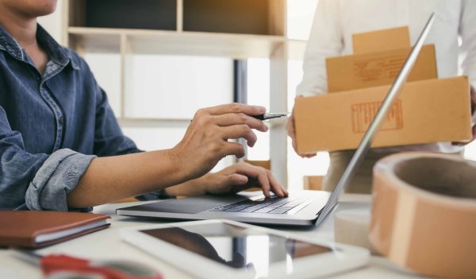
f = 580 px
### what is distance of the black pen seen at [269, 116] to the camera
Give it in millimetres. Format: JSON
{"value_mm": 772}

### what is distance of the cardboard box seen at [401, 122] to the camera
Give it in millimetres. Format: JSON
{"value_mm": 1072}

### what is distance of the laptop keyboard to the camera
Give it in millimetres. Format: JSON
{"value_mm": 796}

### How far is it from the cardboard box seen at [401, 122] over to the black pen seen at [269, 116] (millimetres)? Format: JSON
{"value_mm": 396}

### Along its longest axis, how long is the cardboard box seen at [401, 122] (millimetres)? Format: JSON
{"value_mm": 320}

